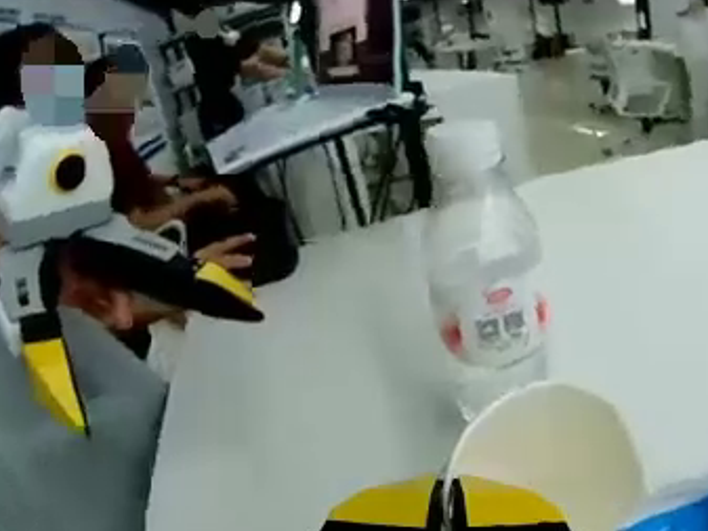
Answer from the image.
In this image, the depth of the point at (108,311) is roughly 26.2 cm.
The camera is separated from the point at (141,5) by 354.9 cm.
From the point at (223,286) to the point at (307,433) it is 11.6 cm.
